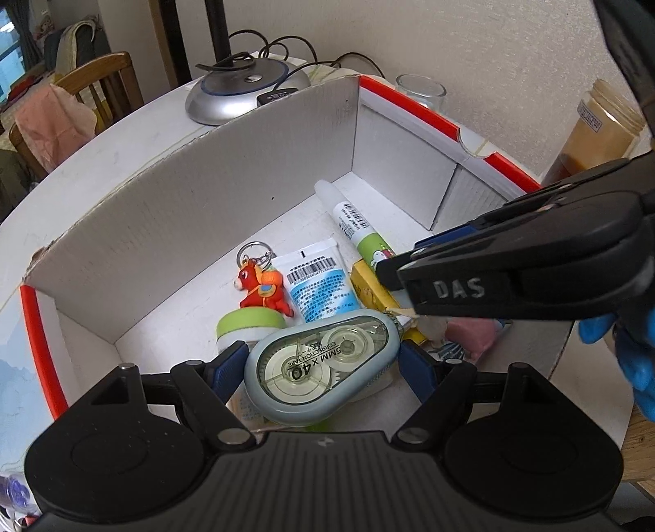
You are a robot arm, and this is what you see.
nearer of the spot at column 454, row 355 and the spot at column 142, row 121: the spot at column 454, row 355
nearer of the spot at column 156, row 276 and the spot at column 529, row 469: the spot at column 529, row 469
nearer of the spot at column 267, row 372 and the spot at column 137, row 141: the spot at column 267, row 372
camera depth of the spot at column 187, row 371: 9.1cm
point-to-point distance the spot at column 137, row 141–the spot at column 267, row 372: 38.0cm
